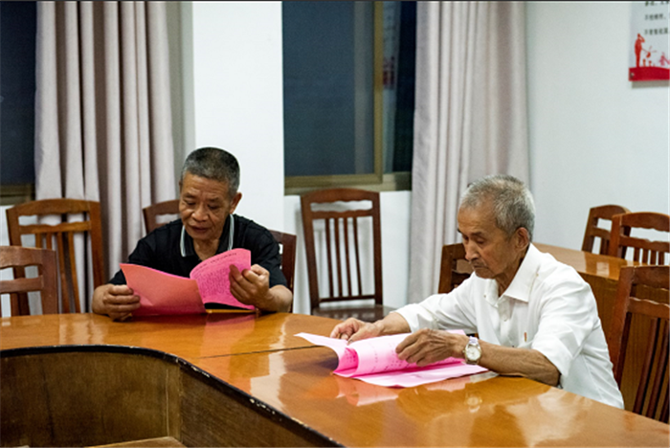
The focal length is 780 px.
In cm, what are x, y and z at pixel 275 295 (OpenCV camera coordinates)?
(-17, 21, 228)

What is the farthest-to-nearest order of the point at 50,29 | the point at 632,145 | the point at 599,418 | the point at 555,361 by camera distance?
the point at 632,145, the point at 50,29, the point at 555,361, the point at 599,418

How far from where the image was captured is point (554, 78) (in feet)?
14.8

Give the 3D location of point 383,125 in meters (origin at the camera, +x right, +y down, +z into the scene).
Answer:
(0.28, -0.57, 4.50)

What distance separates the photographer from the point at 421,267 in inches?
170

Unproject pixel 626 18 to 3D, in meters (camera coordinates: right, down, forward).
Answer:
(1.51, -1.06, 4.04)

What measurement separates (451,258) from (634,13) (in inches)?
90.0

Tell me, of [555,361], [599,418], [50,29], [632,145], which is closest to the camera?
[599,418]

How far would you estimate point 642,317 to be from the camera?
288 cm

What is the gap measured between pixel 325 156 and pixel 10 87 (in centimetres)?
166

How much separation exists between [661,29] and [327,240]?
196 centimetres

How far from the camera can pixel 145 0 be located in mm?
3484

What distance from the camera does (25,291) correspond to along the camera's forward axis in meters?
2.38

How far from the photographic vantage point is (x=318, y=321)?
2.21 metres

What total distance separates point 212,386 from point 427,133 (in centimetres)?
290

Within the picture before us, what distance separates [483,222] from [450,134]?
2.56 m

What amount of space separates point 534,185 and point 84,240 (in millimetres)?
2629

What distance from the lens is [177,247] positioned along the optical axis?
2.51 meters

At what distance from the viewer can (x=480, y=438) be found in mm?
1301

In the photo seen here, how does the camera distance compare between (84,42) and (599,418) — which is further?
(84,42)

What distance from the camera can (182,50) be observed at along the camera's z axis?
3.70m

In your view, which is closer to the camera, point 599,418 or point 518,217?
point 599,418

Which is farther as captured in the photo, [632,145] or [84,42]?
[632,145]
